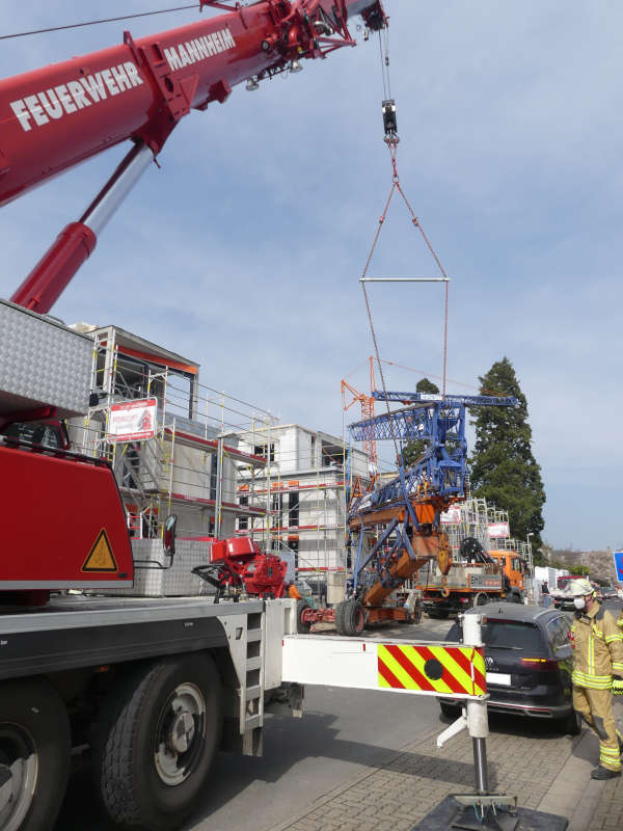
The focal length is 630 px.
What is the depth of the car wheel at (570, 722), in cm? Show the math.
Endpoints: (572, 708), (572, 736)
Actual size: about 33.7 cm
Size in pixels = 736 - 708 = 28 px
Depth = focal length * actual size / size in pixels = 630 * 33.7 / 28 = 758.2 cm
